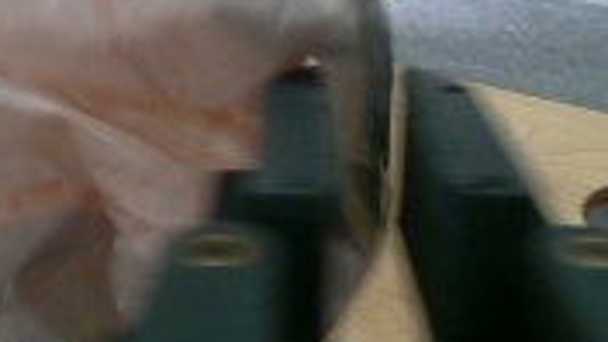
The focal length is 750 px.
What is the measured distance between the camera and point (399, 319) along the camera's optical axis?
421 millimetres

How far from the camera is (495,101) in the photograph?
541mm

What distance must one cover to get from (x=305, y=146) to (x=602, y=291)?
0.034 meters

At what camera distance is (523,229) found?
7.6 centimetres

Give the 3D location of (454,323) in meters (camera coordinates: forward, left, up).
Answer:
(0.080, -0.015, -0.015)

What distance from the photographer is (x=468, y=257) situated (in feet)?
0.252

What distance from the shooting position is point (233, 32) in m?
0.108

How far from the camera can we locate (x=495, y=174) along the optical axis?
0.078m

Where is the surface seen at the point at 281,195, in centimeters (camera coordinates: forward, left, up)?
(7.6, 0.2, -0.2)

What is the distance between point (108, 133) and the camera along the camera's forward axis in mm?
135

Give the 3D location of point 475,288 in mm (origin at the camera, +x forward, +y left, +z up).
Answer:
(78, -17, -12)

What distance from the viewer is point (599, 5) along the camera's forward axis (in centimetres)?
172.3

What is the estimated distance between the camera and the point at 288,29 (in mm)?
107

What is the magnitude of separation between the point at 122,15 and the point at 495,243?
2.78 inches

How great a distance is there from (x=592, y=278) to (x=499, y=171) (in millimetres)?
16
